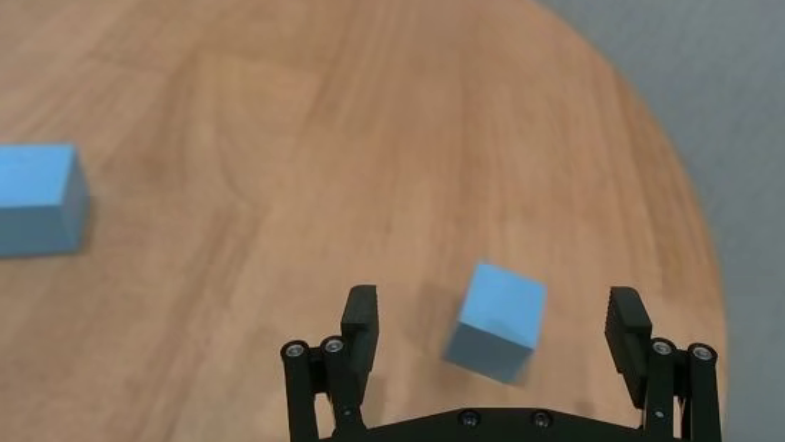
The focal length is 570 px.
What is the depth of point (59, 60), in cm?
29.0
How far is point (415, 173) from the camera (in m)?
0.296
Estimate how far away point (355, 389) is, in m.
0.125
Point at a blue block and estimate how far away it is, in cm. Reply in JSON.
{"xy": [45, 199], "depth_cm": 19.9}
